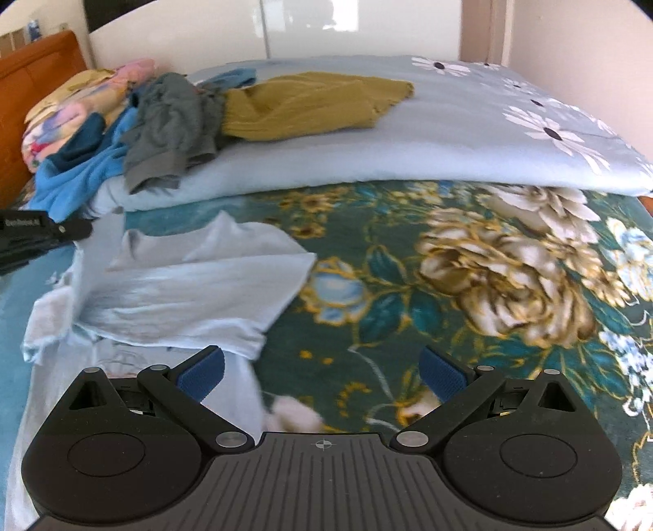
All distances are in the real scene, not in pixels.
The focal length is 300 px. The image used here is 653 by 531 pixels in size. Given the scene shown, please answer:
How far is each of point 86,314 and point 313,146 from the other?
1.256 feet

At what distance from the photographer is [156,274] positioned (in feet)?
1.081

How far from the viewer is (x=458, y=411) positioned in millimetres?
66

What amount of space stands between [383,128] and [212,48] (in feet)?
4.653

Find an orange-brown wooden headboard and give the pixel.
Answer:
(37,61)

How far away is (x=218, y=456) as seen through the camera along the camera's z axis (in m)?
0.051

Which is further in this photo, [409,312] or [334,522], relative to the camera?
[409,312]

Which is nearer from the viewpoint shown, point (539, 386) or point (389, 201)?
point (539, 386)

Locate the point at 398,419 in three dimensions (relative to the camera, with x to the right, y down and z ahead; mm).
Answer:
(58, 106, 212)

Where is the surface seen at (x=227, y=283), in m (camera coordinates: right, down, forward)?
(-0.098, 0.003, 0.303)

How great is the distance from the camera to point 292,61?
95.0cm

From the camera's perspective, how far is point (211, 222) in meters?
0.385

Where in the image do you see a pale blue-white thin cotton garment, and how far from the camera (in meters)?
(196, 286), 0.311 meters

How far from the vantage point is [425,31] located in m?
1.130

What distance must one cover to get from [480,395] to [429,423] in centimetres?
2.1

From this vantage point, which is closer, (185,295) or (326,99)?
(185,295)

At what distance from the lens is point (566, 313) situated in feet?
0.814

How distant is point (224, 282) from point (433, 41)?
5.494 feet

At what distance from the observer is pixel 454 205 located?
0.373 meters
